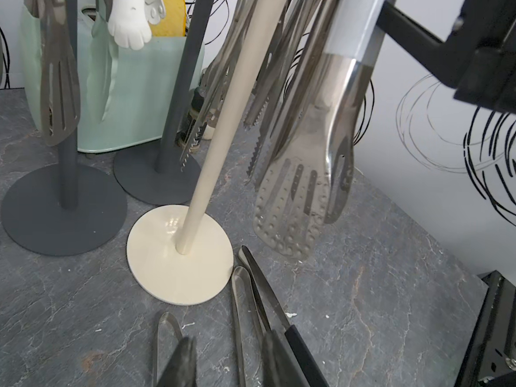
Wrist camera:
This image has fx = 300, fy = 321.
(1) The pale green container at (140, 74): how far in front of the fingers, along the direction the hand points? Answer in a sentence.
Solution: The approach-axis offset between the TCP and the pale green container at (140, 74) is 35.6 cm.
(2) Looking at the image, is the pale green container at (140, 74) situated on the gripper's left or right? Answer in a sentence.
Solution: With respect to the fingers, the pale green container at (140, 74) is located on the left.
